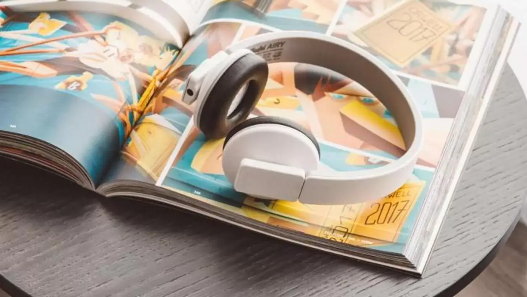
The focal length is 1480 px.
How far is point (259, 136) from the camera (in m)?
0.944
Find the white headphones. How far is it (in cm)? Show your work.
Position in the image: (285, 140)
Endpoints: (188, 84), (416, 160)
Size in pixels = √((416 - 188)² + (160 - 84)²) = 240 px
Actual size ≈ 15.5 cm
Distance from the camera = focal length × actual size / size in pixels = 1480 × 15.5 / 240 = 95.6 cm
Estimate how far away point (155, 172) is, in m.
0.971
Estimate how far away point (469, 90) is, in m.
1.034
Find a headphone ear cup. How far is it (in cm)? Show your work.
Position in the image: (269, 145)
Endpoints: (224, 145), (319, 144)
Size in pixels = √((319 - 224)² + (145 - 144)²) = 95 px
Actual size ≈ 6.1 cm
Distance from the camera = focal length × actual size / size in pixels = 1480 × 6.1 / 95 = 95.0 cm
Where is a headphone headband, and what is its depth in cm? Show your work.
Position in the image: (338, 64)
Endpoints: (225, 49), (416, 162)
Size in pixels = √((416 - 225)² + (162 - 49)²) = 222 px
Actual size ≈ 15.1 cm
Distance from the camera = focal length × actual size / size in pixels = 1480 × 15.1 / 222 = 100.7 cm
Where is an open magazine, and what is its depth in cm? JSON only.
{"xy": [150, 51], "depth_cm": 104.6}
